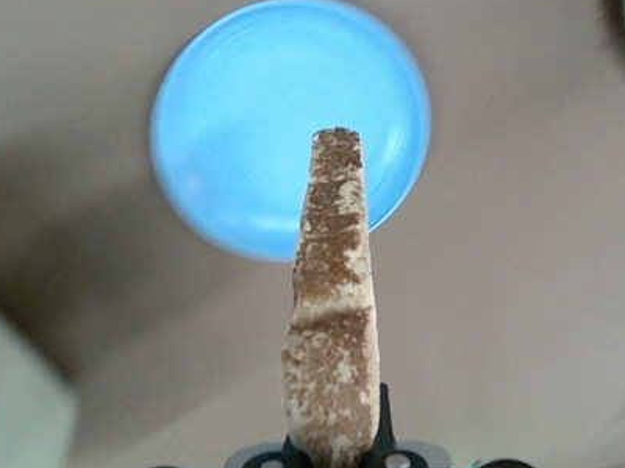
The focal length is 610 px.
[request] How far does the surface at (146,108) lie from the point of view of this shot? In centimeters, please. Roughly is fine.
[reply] approx. 44 centimeters
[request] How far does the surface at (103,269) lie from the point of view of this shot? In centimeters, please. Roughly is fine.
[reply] approx. 49 centimeters
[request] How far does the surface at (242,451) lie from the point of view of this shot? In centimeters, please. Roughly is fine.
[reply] approx. 57 centimeters
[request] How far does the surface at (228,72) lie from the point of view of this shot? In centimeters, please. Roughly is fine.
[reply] approx. 43 centimeters
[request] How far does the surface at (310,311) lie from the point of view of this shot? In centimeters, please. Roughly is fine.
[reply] approx. 13 centimeters
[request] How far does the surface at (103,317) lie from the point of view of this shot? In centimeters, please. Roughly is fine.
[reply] approx. 51 centimeters
